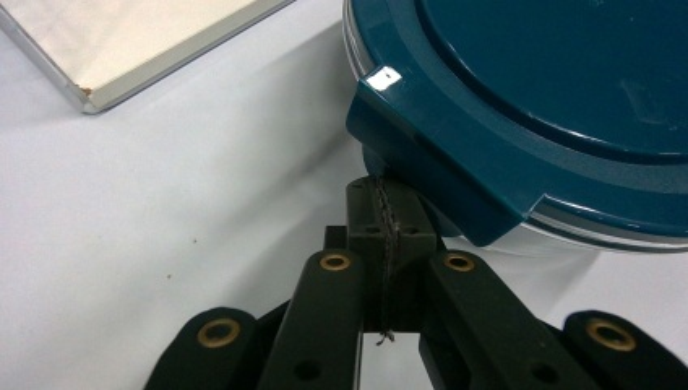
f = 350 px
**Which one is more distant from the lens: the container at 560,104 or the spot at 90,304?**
The spot at 90,304, I'd say.

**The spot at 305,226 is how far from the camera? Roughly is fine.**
It's 0.14 meters away.

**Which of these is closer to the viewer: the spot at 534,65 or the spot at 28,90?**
The closer one is the spot at 534,65.

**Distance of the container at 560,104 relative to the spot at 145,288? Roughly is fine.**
It comes to 0.14 meters.

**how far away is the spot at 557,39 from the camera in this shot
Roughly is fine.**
0.09 meters from the camera.

